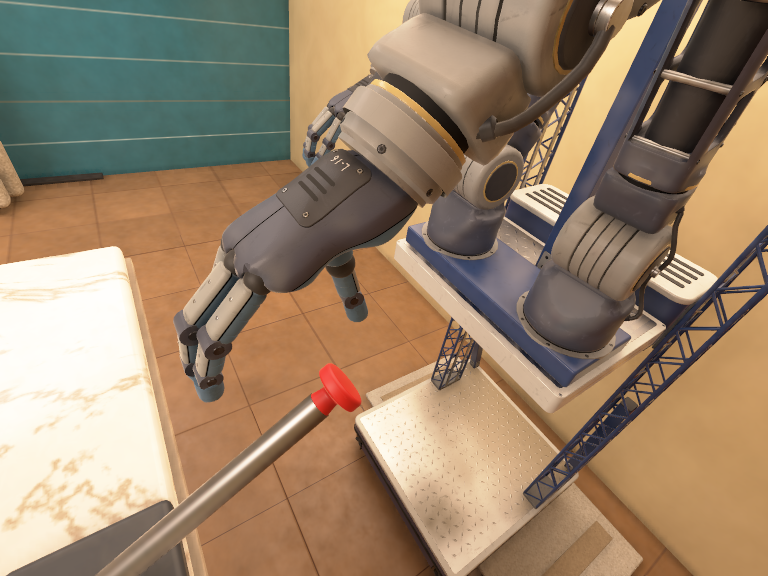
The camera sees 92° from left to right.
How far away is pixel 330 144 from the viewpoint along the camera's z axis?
50.0 cm

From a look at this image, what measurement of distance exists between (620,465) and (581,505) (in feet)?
0.721

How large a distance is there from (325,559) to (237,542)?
291 mm

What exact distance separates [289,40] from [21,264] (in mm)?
2882

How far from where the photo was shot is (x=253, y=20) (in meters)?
2.747

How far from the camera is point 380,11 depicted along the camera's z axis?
6.468 ft

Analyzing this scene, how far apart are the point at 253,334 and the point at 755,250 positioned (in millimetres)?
1813

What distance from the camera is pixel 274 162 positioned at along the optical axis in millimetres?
3454

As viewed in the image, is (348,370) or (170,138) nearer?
(348,370)

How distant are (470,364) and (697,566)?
1.024m

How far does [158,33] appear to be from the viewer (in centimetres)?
251.0

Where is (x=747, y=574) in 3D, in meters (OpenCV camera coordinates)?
(1.158, 0.913, 1.193)

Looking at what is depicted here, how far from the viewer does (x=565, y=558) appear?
129.7 centimetres

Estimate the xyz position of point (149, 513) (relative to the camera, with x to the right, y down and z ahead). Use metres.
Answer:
(-0.279, 0.268, 0.446)

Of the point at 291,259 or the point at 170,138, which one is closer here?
the point at 291,259

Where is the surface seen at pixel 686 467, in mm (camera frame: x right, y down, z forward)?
(1022, 607, 1266)

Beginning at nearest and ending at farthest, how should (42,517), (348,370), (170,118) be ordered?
(42,517) → (348,370) → (170,118)

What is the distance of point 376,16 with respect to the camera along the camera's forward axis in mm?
2008

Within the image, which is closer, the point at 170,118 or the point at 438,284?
the point at 438,284

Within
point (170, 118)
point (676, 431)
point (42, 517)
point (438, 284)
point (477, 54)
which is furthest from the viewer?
point (170, 118)

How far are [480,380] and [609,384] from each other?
0.482 m

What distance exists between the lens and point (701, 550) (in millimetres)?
1293

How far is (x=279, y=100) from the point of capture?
3.183 metres
